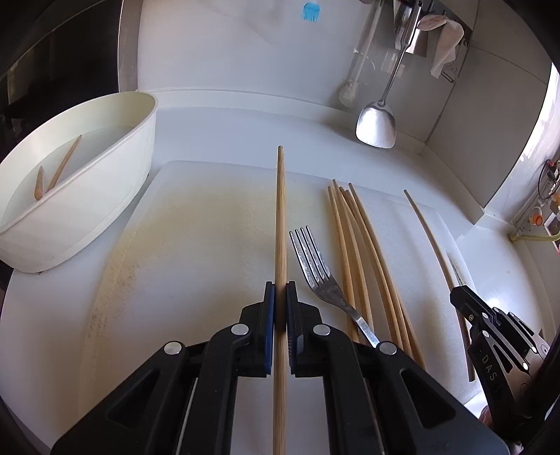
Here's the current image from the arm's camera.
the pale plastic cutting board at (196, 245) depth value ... 15.5 cm
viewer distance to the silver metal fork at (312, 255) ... 16.8 cm
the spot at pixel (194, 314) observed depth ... 12.2 cm
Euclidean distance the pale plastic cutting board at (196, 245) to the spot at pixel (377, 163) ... 33.0 cm
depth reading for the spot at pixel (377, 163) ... 34.2 cm
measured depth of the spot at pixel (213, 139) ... 28.1 cm
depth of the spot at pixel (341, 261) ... 16.7 cm
